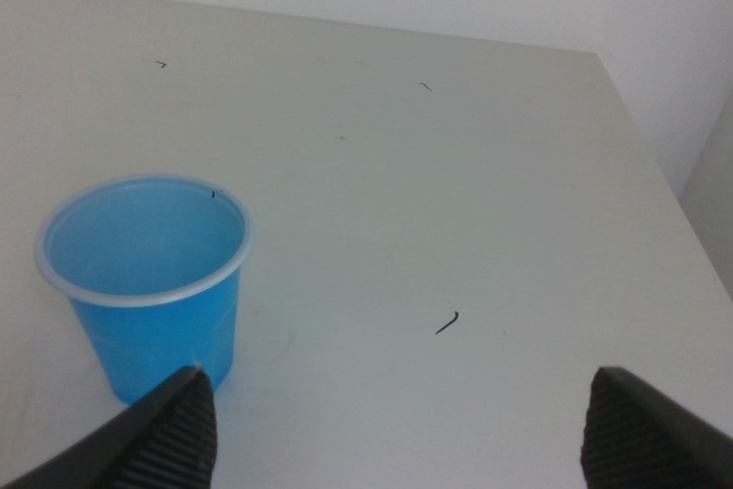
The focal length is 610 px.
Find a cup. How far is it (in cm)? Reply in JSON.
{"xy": [148, 277], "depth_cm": 25.2}
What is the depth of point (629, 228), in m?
0.38
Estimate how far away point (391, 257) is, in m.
0.34
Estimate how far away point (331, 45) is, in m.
0.56
